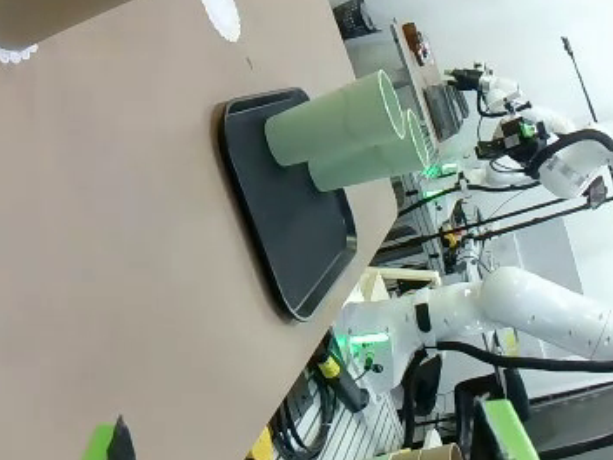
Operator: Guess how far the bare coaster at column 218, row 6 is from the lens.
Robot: I'd say 73.8 centimeters.
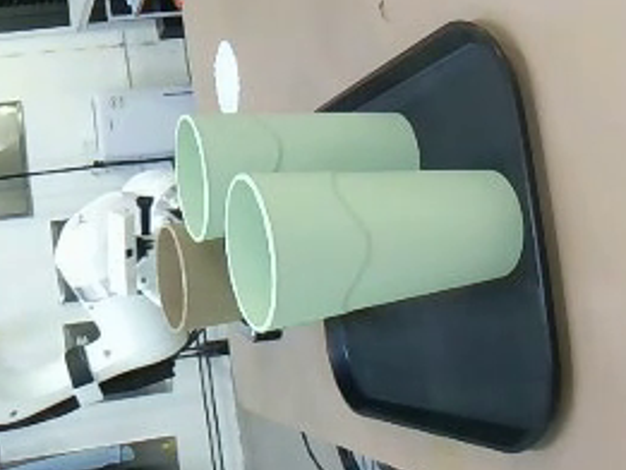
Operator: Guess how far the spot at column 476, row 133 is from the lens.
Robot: I'd say 53.6 centimeters.
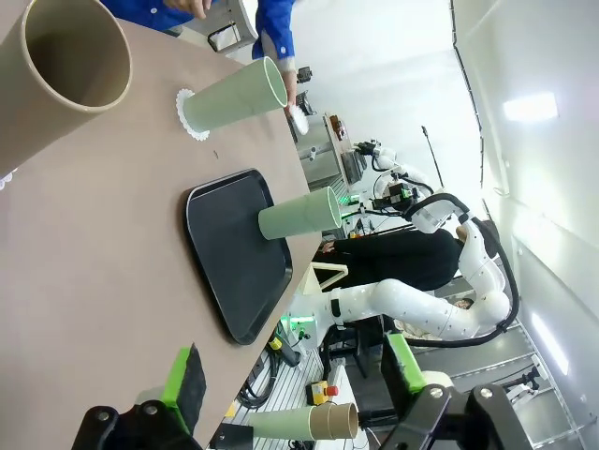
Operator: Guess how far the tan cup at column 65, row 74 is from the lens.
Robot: I'd say 18.6 centimeters.
